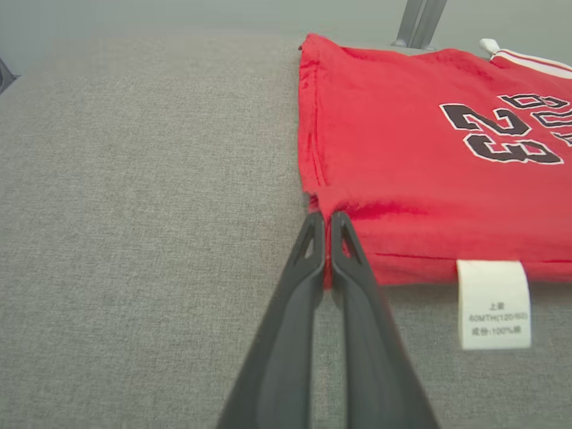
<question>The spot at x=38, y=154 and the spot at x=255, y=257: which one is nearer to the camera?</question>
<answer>the spot at x=255, y=257</answer>
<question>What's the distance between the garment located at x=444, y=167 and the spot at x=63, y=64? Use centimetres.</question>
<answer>40.1 cm</answer>
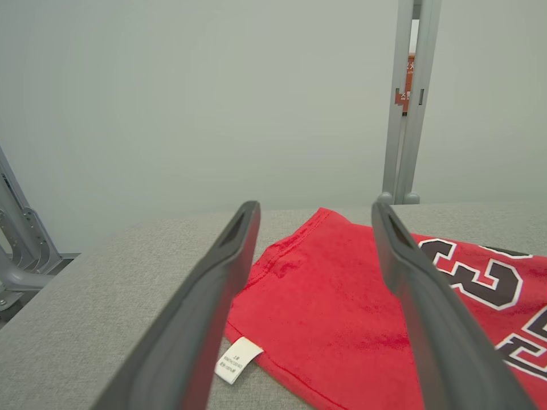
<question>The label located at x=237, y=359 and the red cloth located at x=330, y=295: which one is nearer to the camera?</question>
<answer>the label</answer>
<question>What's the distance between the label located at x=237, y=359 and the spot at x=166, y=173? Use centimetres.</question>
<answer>61.3 cm</answer>
